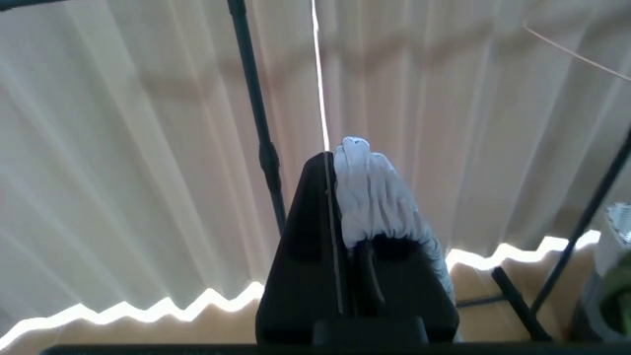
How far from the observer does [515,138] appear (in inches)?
34.95

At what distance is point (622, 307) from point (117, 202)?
4.028ft

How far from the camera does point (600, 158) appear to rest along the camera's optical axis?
973 millimetres

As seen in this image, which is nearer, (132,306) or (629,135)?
(629,135)

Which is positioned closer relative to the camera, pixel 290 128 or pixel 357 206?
pixel 357 206

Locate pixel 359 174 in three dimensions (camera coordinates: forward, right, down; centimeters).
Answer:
(9.5, 1.4, -0.1)

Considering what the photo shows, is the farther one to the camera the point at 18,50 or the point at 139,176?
the point at 139,176

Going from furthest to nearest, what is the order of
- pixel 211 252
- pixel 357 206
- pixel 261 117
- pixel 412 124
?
pixel 211 252 → pixel 412 124 → pixel 261 117 → pixel 357 206

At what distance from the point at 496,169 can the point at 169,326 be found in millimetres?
1233

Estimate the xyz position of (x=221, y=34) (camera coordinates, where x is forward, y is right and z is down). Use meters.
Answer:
(0.649, -0.185, -0.287)

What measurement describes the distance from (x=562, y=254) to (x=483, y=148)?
35.1 centimetres

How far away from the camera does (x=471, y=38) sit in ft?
2.319

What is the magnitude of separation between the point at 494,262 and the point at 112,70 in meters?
1.340

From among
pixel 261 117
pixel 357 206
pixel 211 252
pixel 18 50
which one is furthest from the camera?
pixel 211 252

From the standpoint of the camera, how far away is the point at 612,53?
0.767m

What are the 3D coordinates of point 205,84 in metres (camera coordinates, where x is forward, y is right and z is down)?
(0.707, -0.236, -0.202)

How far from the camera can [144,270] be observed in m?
1.057

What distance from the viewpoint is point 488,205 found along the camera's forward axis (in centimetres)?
104.0

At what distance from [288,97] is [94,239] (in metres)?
0.728

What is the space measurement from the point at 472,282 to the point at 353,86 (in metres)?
0.882

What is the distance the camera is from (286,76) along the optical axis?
0.723 meters

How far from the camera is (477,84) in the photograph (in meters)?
0.756

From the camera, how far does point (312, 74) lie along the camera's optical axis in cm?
70.8
